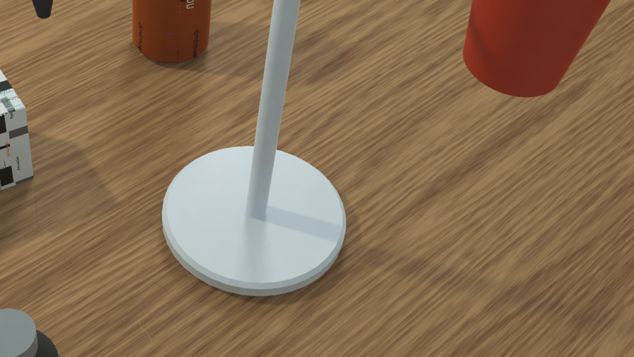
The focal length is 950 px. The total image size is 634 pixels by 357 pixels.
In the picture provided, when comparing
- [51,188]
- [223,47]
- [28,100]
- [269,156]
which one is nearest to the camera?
[269,156]

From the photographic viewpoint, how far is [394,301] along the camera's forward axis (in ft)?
2.15

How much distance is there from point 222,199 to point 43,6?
33.0 cm

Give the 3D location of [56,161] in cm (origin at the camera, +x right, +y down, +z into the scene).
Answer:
(-19.0, -1.3, 69.4)

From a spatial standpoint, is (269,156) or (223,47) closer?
(269,156)

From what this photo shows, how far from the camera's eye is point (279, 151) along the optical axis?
2.340 feet

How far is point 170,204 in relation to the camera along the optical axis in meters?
0.66

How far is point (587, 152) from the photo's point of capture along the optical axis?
0.78 meters

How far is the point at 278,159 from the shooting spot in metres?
0.71

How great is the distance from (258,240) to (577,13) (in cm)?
33.1

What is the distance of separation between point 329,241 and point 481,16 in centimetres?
29.3

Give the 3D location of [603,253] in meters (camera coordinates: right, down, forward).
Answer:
(0.213, 0.056, 0.711)

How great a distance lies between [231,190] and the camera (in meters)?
0.68

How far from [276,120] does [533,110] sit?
296 millimetres

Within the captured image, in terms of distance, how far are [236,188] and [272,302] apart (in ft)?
0.30

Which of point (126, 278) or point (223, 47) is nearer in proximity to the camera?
point (126, 278)

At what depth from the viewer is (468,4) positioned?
2.928 ft

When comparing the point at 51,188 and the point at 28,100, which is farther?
the point at 28,100

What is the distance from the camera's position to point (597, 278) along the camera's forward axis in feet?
2.27

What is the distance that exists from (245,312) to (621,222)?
0.30 metres

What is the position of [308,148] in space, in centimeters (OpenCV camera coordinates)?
(-0.6, -2.3, 73.9)

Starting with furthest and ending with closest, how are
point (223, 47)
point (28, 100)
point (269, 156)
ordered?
point (223, 47), point (28, 100), point (269, 156)

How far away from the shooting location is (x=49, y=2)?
356mm
